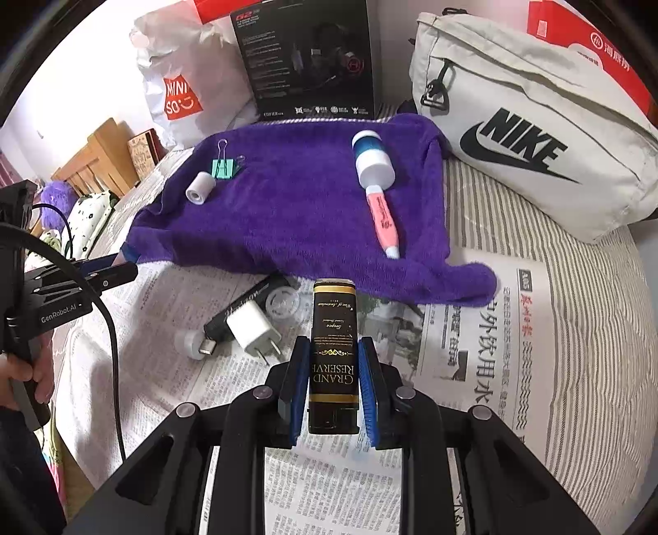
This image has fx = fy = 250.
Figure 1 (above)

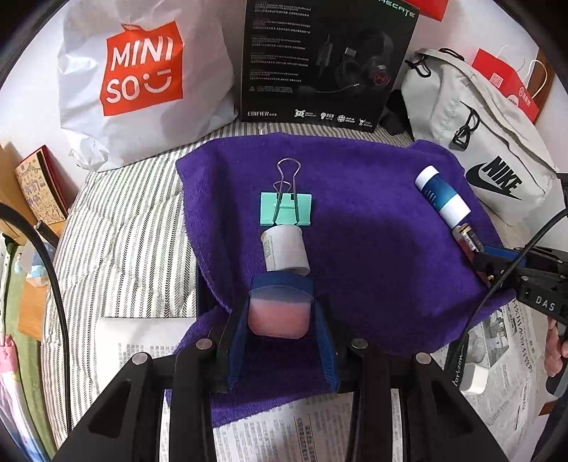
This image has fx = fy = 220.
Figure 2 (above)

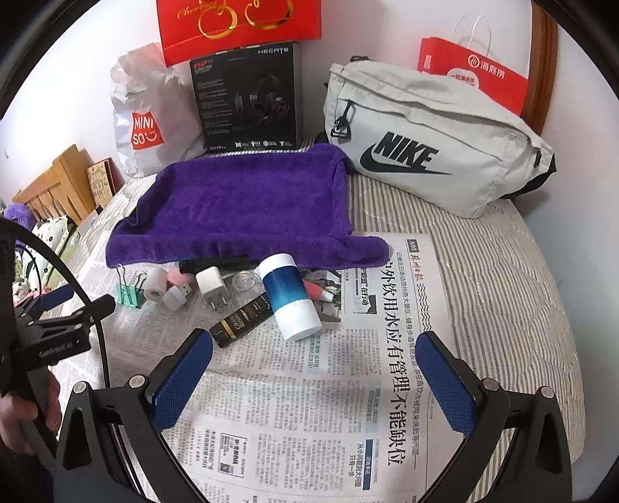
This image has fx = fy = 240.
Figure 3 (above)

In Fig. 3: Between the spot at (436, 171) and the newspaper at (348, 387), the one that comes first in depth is the newspaper at (348, 387).
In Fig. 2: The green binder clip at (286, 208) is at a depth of 0.175 m.
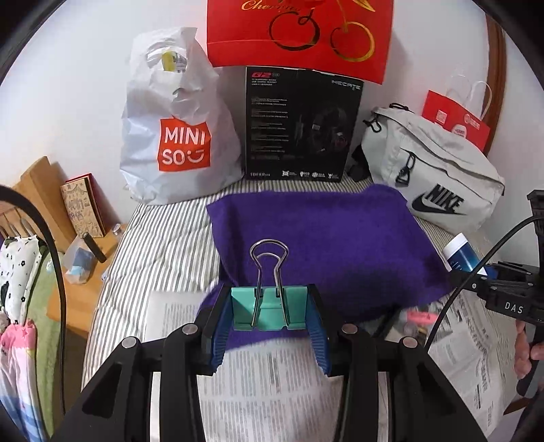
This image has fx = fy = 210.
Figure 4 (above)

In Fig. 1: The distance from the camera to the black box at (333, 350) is 0.112 m.
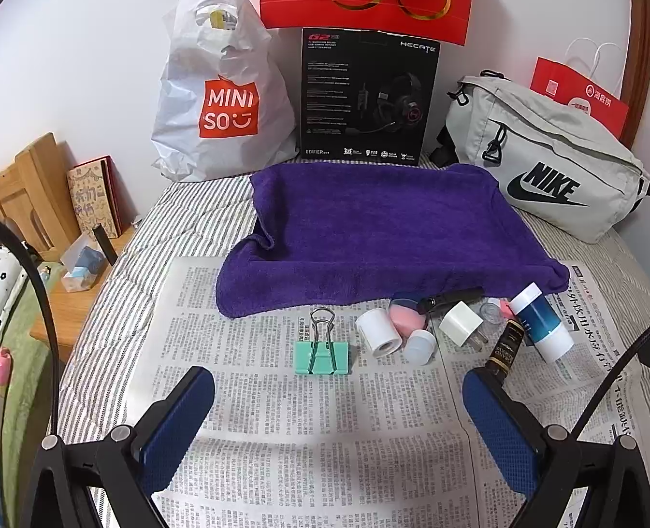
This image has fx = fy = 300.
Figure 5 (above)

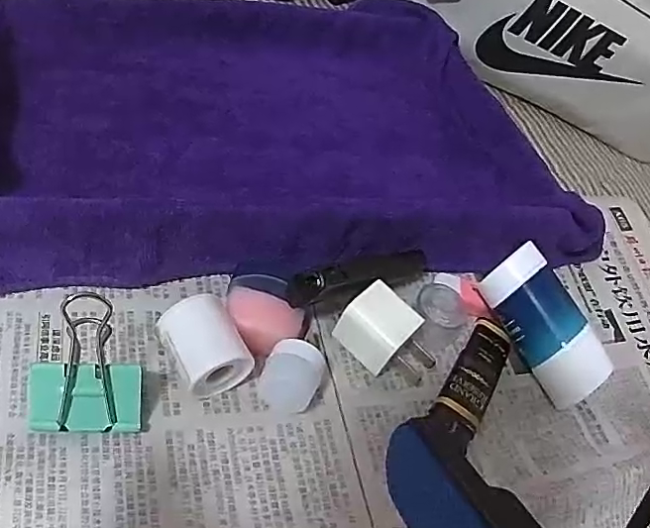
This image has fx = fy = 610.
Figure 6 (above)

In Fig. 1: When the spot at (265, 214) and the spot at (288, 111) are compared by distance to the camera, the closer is the spot at (265, 214).
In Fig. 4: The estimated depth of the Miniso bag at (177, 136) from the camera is 0.264 m.
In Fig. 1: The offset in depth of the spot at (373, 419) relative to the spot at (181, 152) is -0.329 m.
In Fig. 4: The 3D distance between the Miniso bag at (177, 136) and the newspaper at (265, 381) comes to 0.340 m.
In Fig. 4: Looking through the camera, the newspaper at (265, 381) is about 0.183 m away.
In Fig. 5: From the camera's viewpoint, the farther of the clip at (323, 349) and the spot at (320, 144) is the spot at (320, 144).
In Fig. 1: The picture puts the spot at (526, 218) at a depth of 0.215 m.
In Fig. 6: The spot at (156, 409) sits 0.226 m from the camera.
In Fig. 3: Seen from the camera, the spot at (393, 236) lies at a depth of 0.289 m.
